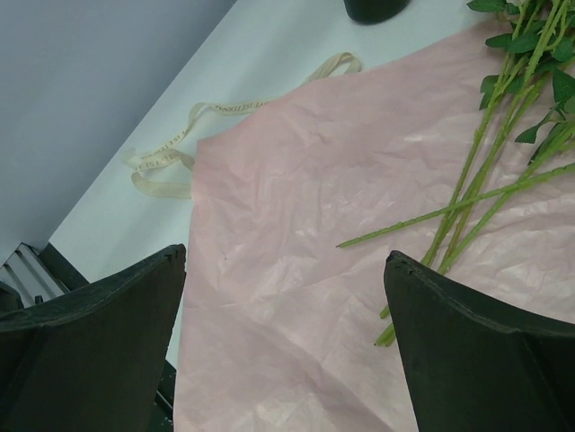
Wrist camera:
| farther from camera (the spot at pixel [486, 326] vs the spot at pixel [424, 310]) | spot at pixel [424, 310] |
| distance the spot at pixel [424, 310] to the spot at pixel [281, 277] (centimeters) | 26.9 |
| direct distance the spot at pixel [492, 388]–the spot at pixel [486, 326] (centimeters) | 1.2 |
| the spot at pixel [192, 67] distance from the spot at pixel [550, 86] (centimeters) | 58.8 |
